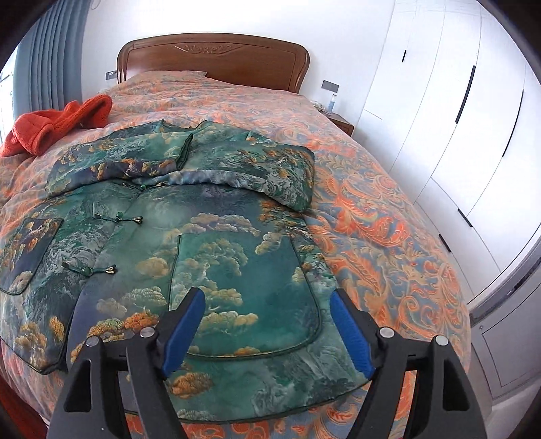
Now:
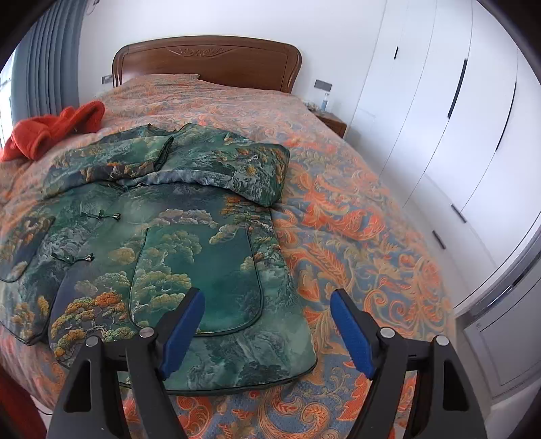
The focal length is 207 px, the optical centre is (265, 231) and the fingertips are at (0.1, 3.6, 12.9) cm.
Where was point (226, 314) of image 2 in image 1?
[286, 332]
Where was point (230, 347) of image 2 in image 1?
[296, 366]
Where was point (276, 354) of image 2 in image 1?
[342, 368]
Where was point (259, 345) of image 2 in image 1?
[326, 361]
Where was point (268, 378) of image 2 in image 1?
[337, 392]
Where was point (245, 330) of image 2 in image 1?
[308, 346]
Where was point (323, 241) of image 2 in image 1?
[357, 248]
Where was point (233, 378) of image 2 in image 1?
[302, 398]
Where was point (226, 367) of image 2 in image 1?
[295, 388]
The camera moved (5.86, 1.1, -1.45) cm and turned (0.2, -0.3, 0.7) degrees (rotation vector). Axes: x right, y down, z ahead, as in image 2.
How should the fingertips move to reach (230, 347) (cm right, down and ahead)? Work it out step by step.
In image 1: (296, 366)
Lens distortion: too large to triangulate
Estimated depth ≈ 16.0 cm
Right of the camera ≈ -3.1 cm
Down from the camera ≈ 10.3 cm
Offset = (right, down, depth) - fingertips = (-3.1, 10.3, 16.0) - (0.1, 3.6, 12.9) = (-3.2, 6.7, 3.1) cm
Is that point where the fingertips would close? no
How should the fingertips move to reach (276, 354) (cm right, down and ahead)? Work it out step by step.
In image 1: (342, 368)
Lens distortion: too large to triangulate
Estimated depth ≈ 15.8 cm
Right of the camera ≈ 0.9 cm
Down from the camera ≈ 10.8 cm
Offset = (right, down, depth) - fingertips = (0.9, 10.8, 15.8) - (0.1, 3.6, 12.9) = (0.8, 7.2, 2.9) cm
Is that point where the fingertips would close? no
